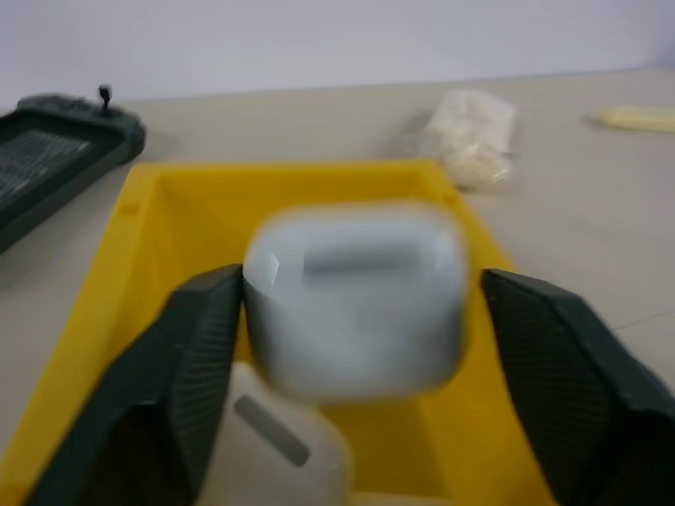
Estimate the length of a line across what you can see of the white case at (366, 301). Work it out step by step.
True size ≈ 4.8 cm
Edge pixels: (249, 312), (468, 292)
Size in the image = √((468 - 249)² + (312 - 292)²) = 220 px
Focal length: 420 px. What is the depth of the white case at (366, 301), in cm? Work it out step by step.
Distance = focal length · true size / size in the image = 420 · 4.8 / 220 = 9.2 cm
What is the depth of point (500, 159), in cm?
35.4
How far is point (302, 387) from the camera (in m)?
0.091
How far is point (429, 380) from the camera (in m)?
0.090
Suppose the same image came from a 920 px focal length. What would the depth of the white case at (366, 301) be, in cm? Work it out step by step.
Distance = focal length · true size / size in the image = 920 · 4.8 / 220 = 20.1 cm
